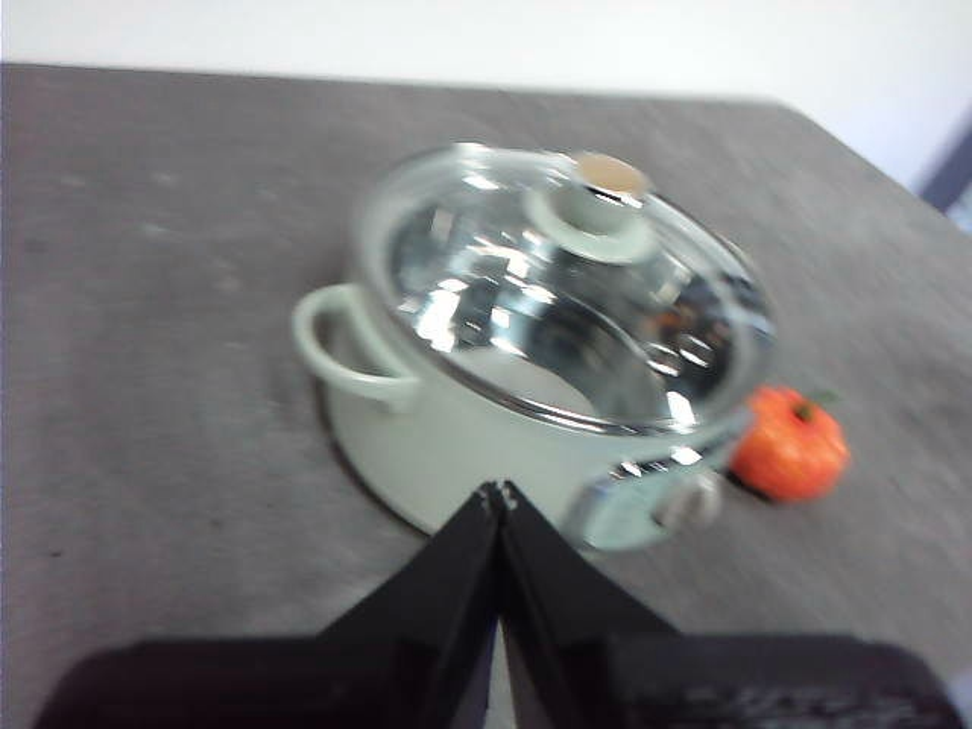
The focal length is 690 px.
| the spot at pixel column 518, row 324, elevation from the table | 3.1 centimetres |
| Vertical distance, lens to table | 34.6 centimetres |
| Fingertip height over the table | 23.8 centimetres |
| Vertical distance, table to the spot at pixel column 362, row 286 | 13.1 centimetres |
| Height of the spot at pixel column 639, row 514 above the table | 8.2 centimetres |
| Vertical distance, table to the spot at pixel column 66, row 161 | 0.0 centimetres |
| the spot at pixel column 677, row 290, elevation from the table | 10.3 centimetres |
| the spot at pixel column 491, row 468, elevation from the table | 9.6 centimetres |
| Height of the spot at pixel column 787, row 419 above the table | 5.1 centimetres |
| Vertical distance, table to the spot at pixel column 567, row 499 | 8.9 centimetres |
